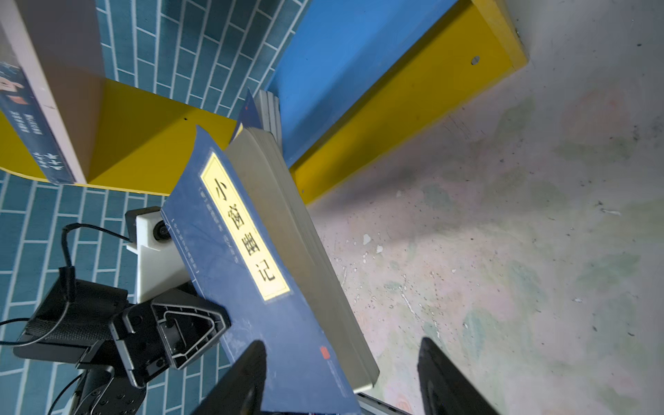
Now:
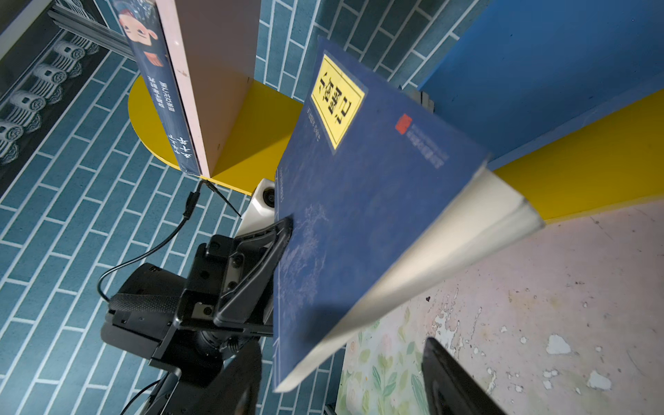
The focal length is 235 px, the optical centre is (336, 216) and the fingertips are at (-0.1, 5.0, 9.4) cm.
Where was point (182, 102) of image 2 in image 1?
[50, 126]
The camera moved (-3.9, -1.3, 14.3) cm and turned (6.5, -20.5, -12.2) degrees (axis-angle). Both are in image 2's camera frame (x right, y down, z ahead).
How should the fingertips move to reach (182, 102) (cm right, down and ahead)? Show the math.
Same point in image 1: (50, 126)
Lens distortion: small
Corrected for the turn = (50, 126) rotated by (-6.5, 20.5, 12.2) degrees = (219, 140)
Shift in y = 140 − 102 = 38 px
Pixels from centre = 140 − 216 = -76 px
Depth = (focal length × move down − pixels from centre × move ahead) ÷ shift = (235 × (-1.3) − (-76) × 14.3) ÷ 38 = (-305.5 − (-1086.8)) ÷ 38 = 781.3 ÷ 38 = 20.6 cm
Right of the camera ≈ -13.6 cm
Down from the camera ≈ -9.4 cm
Offset = (right, down, depth) − fingertips = (-13.6, -9.4, 20.6) − (-0.1, 5.0, 9.4) = (-13.5, -14.4, 11.2) cm
Between the fingers? no
